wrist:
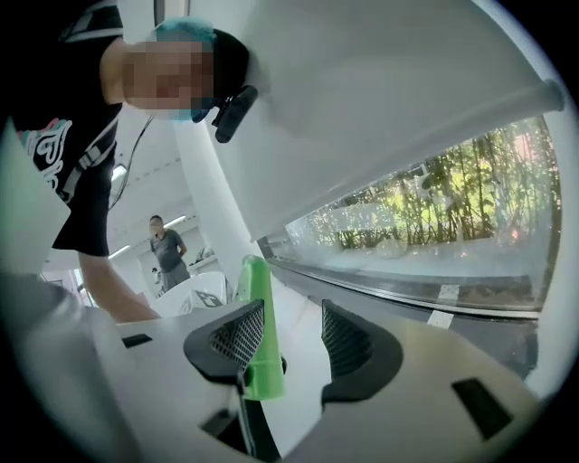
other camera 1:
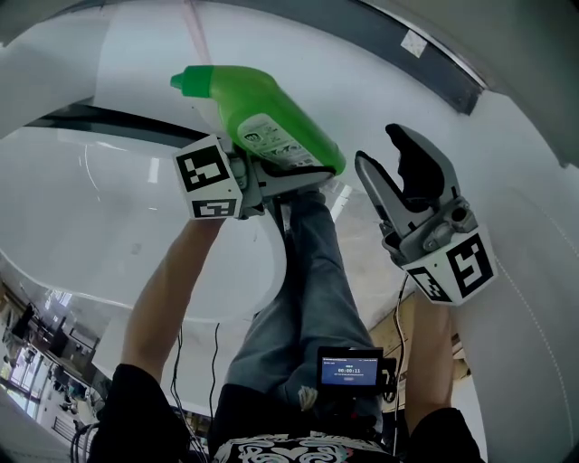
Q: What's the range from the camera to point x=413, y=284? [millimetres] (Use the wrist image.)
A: 236 mm.
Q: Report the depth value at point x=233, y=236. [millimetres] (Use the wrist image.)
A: 654 mm.
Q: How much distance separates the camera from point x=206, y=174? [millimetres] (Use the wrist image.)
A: 622 mm.
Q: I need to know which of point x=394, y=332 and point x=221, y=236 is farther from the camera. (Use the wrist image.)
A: Point x=221, y=236.
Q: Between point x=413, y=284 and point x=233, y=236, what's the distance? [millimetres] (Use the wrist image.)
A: 709 mm.
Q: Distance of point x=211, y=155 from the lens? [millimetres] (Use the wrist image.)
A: 637 mm.
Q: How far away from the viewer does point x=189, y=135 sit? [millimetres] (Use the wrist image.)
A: 593 mm.
